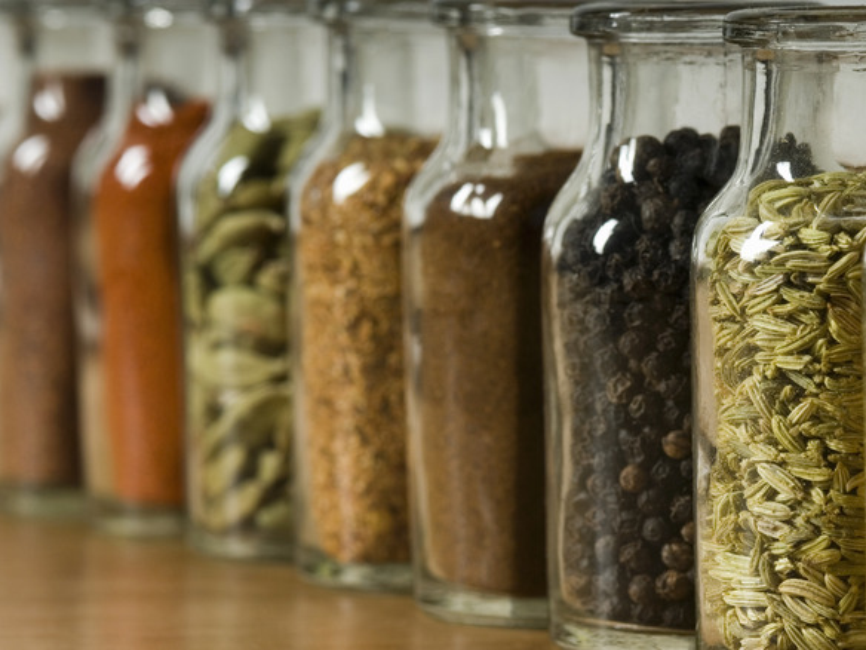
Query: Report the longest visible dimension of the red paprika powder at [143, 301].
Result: 8.0 centimeters
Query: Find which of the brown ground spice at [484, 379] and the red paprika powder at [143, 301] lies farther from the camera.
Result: The red paprika powder
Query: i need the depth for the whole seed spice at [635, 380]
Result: 48.1 centimeters
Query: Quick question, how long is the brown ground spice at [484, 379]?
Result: 6.9 centimeters
